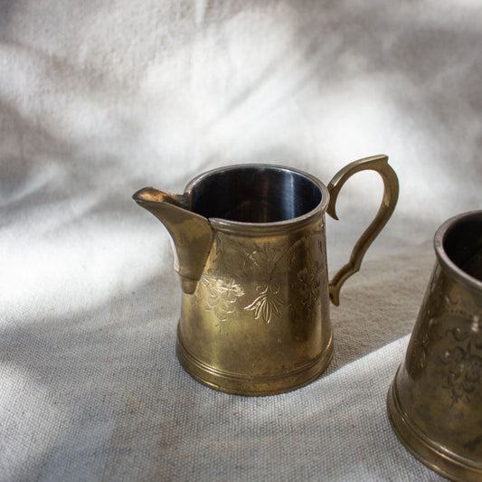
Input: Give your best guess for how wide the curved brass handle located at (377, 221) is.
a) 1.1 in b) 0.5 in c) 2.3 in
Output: a
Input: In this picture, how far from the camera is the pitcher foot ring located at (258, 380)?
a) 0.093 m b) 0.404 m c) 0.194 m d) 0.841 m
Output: b
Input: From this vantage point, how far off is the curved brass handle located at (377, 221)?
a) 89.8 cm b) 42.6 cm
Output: b
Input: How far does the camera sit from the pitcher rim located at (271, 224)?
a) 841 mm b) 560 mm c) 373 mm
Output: c
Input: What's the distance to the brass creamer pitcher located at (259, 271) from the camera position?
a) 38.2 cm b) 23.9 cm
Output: a
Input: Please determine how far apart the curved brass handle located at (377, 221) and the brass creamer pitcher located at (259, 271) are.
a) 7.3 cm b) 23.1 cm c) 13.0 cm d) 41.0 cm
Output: a
